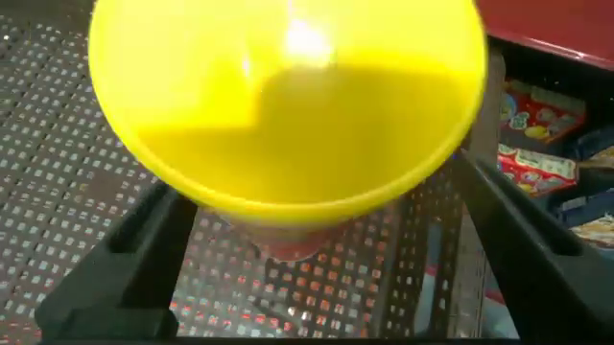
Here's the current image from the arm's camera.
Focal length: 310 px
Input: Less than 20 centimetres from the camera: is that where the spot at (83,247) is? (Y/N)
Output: N
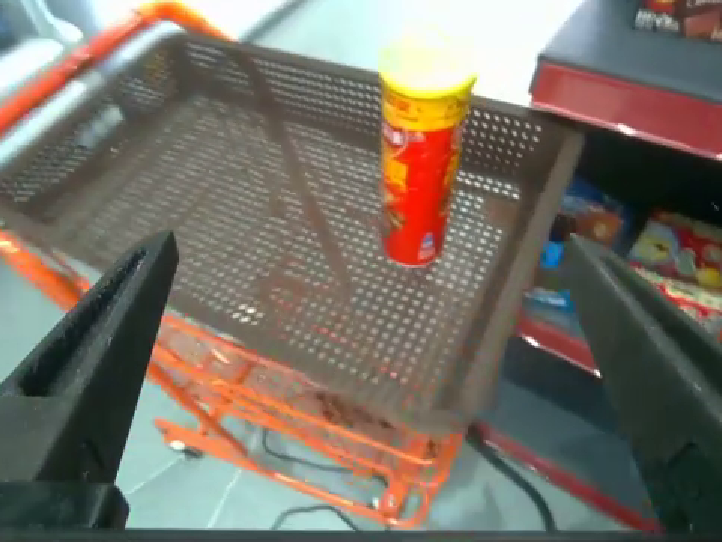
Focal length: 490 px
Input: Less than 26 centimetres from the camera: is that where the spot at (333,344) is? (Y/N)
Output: N
